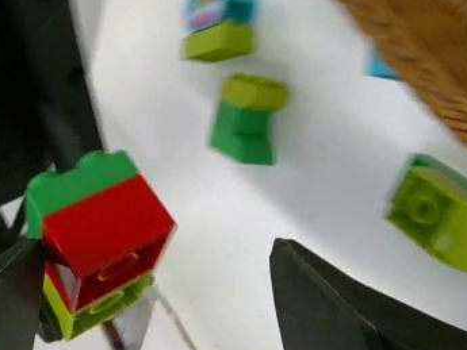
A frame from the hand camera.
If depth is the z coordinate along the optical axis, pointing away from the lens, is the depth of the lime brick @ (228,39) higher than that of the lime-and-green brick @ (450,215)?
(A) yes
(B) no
A
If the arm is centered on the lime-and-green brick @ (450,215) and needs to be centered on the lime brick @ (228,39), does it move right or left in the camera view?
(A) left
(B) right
A
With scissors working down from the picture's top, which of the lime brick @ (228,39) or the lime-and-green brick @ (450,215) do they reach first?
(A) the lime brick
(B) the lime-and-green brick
A
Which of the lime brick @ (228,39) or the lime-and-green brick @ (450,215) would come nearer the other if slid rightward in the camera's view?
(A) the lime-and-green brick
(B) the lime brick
B
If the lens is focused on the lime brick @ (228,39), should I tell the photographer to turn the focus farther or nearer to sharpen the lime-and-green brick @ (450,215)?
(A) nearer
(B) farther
A
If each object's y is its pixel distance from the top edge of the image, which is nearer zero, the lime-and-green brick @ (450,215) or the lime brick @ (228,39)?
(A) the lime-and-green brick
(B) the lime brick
B
